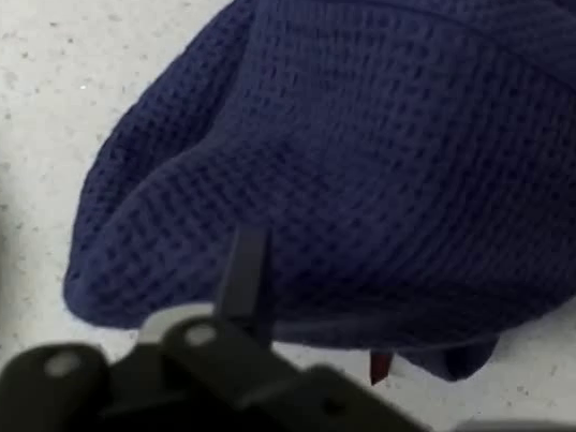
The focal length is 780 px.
The point at [551, 190] lies at roughly 8 in from the camera.
The small dark-red scrap located at [382, 369] lies at roughly 12 in from the camera.
The point at [560, 329] lies at roughly 11 in from the camera.
The point at [575, 85] lies at roughly 7 in from the camera.
The point at [231, 116] lies at roughly 9 in from the camera.
The point at [323, 83] lies at roughly 8 in from the camera.
Relative to the camera, the point at [327, 144] sits at a depth of 8 in.
